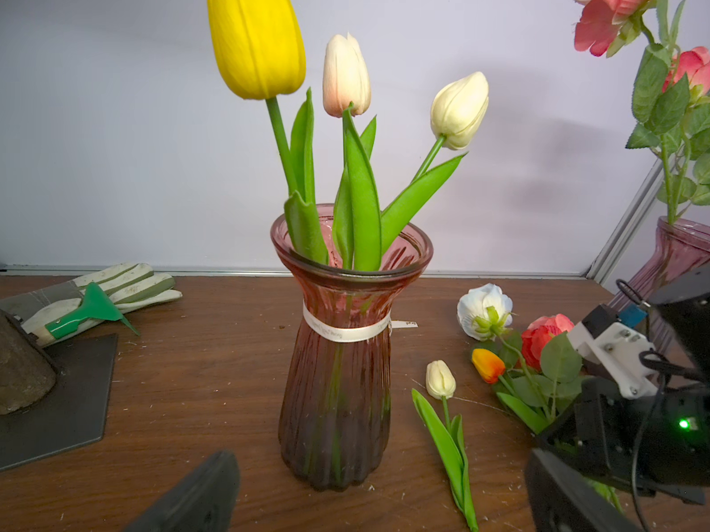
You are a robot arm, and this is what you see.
### In the horizontal range covered by the orange tulip at (489, 365) and the yellow bud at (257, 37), is the orange tulip at (489, 365) at the left or right end?
Right

### Counting the orange tulip at (489, 365) and the yellow bud, how many lie further right in the image than the yellow bud: none or one?
One

### To get the cream tulip at (346, 84) sharp after focusing on the yellow bud, would the focus have to move farther out?
Yes

### If the camera were focused on the yellow bud, would switching to the cream tulip at (346, 84) mean focusing nearer?
No

